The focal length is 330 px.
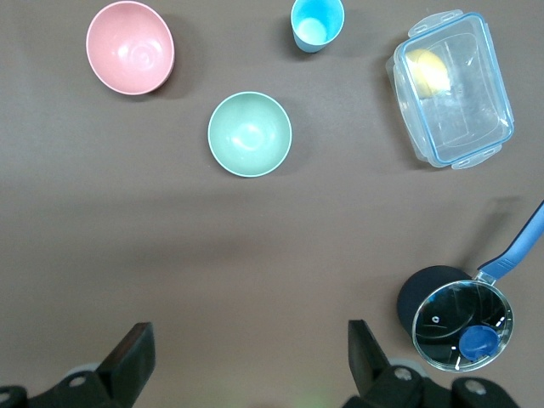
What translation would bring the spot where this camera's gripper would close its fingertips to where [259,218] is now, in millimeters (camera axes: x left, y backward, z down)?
(16, -441, -35)

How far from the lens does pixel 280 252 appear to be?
616 millimetres

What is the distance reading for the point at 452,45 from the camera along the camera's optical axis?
0.51m

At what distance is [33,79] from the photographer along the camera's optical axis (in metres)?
0.56

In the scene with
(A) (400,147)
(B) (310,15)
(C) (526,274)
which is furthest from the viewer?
(C) (526,274)

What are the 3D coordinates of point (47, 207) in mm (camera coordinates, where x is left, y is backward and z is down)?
(417, -599, 5)

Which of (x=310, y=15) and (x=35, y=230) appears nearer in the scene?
(x=310, y=15)

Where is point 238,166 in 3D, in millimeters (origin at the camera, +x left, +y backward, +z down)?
(62, -573, -68)

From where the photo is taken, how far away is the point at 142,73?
1.824 ft

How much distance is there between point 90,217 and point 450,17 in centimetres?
68.6

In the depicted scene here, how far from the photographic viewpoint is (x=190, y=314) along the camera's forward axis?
640 mm

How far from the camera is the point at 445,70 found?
0.52m

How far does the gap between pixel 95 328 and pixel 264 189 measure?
0.44 m

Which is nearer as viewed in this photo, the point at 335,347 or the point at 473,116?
the point at 473,116

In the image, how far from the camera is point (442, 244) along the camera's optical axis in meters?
0.61

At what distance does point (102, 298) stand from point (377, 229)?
0.54 metres

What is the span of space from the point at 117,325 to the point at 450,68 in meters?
0.76

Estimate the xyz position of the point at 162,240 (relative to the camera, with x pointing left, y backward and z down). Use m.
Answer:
(0.207, -0.612, 0.065)

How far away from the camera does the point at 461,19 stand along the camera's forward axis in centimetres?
48.1

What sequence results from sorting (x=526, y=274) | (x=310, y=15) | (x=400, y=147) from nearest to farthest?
(x=310, y=15) → (x=400, y=147) → (x=526, y=274)

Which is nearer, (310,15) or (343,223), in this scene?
(310,15)

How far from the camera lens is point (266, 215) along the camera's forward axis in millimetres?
604

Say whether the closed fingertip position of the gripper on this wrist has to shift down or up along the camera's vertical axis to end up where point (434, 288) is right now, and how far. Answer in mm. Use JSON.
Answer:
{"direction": "down", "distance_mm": 84}

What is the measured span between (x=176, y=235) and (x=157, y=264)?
0.07 meters

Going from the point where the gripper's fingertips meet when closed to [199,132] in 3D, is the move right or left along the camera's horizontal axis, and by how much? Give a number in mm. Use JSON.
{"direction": "left", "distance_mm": 120}

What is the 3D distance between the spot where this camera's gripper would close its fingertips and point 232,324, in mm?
515

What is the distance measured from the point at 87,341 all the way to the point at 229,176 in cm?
44.0
